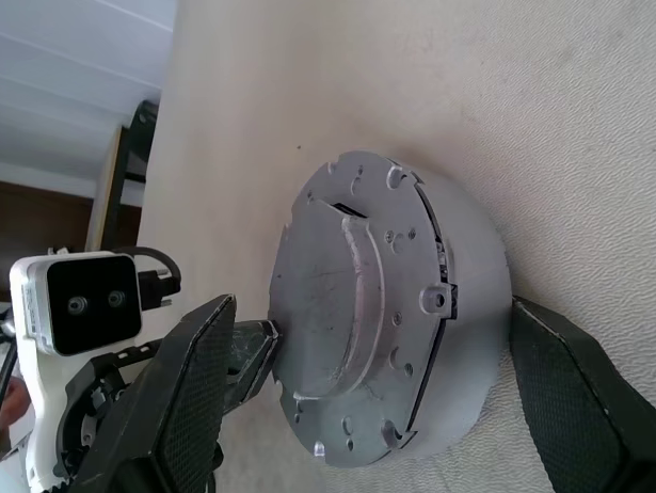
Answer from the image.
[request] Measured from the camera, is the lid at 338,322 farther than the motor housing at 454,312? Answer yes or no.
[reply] Yes
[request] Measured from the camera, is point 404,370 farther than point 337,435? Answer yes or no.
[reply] No
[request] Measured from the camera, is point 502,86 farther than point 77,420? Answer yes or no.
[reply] No
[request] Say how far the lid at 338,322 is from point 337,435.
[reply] 3.4 cm
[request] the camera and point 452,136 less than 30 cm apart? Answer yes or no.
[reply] Yes
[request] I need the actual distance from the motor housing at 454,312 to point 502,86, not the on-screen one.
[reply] 8.0 cm
